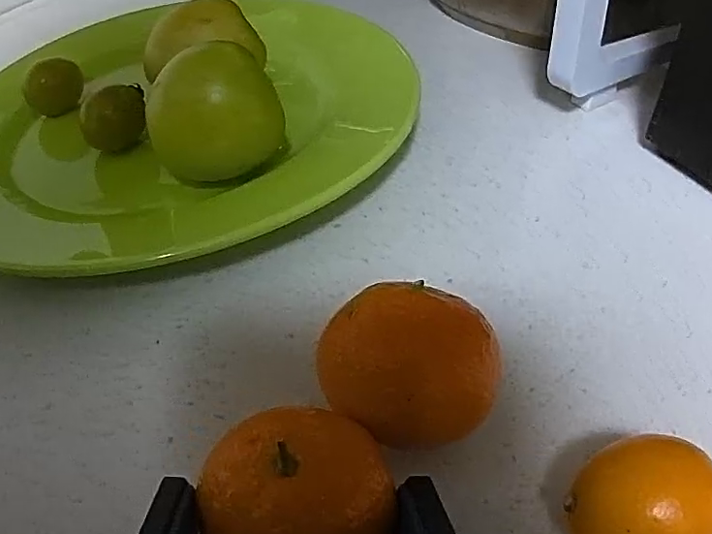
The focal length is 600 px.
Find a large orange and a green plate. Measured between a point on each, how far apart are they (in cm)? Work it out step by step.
Large orange: pixel (294, 493), depth: about 10.3 cm
Green plate: pixel (15, 191), depth: about 21.7 cm
Gap in the image plane: about 14.1 cm
Depth gap = 21.7 - 10.3 = 11.4 cm
Distance = sqrt(gap in the image plane^2 + depth gap^2) = sqrt(14.1^2 + 11.4^2) = 18.1 cm
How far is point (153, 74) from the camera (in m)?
0.23
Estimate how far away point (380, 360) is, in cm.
12.4
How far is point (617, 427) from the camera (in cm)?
14.3
